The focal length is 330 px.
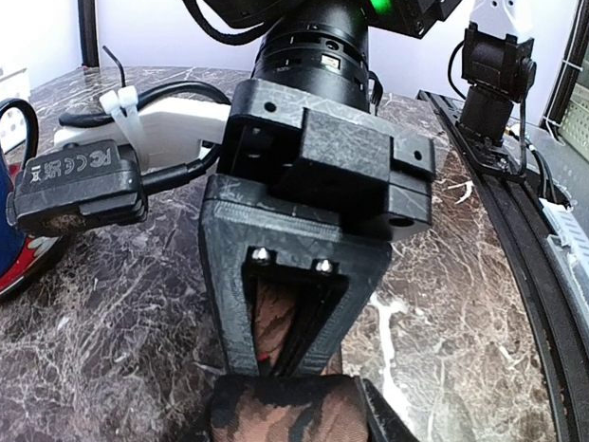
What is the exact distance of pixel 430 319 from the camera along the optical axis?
0.521ft

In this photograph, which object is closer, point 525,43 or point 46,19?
point 525,43

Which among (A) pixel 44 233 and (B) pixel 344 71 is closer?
(A) pixel 44 233

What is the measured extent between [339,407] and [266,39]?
150 millimetres

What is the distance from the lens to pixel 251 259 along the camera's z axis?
0.099 m

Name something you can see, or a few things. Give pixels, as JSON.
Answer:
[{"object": "tie", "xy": [274, 321]}]

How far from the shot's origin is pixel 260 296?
0.127m

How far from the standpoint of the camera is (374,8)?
0.466 feet

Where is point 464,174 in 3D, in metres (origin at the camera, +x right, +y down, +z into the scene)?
(0.172, -0.047, 0.297)

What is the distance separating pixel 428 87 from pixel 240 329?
1.980 feet

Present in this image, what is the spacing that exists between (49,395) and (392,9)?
0.244 meters

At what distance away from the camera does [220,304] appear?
0.311 feet

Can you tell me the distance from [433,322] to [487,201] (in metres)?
0.163

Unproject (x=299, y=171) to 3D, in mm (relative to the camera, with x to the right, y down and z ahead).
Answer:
(1, -13, 88)

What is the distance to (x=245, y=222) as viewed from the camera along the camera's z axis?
0.097 m

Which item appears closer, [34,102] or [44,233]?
[44,233]

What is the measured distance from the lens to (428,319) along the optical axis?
0.521ft

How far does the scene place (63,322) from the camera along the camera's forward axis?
13.0 centimetres
